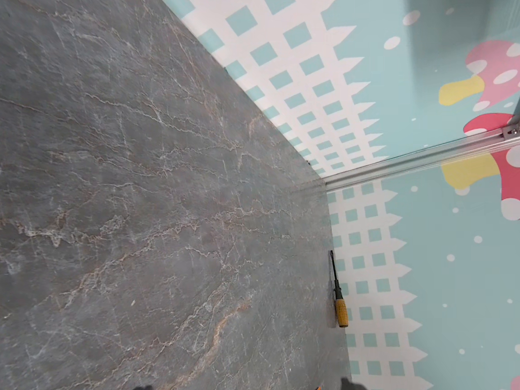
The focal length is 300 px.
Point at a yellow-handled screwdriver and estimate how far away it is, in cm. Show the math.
Position in the image: (340, 299)
Edge pixels: (331, 250), (343, 327)
Apparent size = √((343 - 331)² + (327 - 250)²) = 78 px
True size ≈ 16.3 cm
Depth = focal length · true size / apparent size = 300 · 16.3 / 78 = 62.7 cm
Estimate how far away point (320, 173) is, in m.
0.820
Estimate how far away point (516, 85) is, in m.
0.538
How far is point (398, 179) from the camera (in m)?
0.781
